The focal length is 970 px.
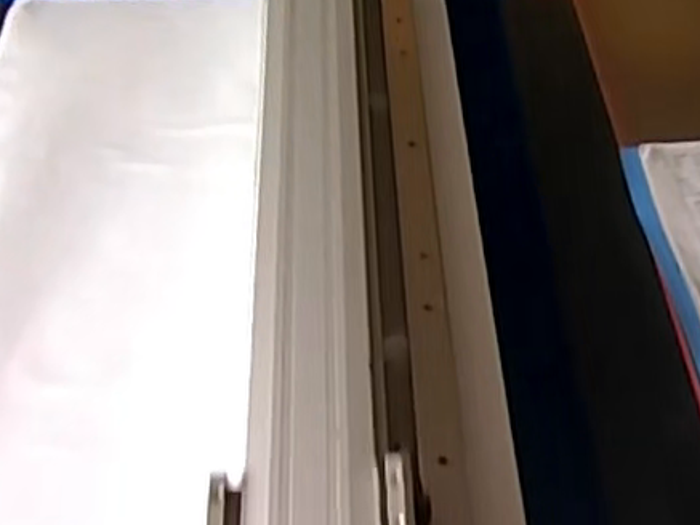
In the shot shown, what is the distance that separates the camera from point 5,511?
70.4 cm

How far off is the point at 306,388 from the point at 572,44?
22.13 inches

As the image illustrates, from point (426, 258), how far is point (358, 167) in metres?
0.095

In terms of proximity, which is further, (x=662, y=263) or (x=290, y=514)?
(x=662, y=263)

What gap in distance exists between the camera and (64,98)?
0.974 meters

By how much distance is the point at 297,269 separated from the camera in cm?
68.4

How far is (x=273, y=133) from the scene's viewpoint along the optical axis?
77.9 cm

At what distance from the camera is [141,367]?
2.554ft

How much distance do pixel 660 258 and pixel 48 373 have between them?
1.606ft

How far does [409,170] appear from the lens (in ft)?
2.523

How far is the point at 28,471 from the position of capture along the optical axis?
72.1 cm

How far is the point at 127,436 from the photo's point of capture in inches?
29.36

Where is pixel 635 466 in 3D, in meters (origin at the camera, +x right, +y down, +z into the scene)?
(0.199, 0.144, 0.652)

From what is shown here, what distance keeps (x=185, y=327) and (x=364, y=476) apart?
0.274m

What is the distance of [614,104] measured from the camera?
3.083ft

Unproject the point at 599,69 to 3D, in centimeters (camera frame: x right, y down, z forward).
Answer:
(26.1, -20.2, 98.3)

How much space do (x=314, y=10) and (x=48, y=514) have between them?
1.533ft

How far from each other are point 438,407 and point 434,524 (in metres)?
0.084

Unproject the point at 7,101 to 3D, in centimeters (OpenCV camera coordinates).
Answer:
(-30.8, -14.8, 97.5)
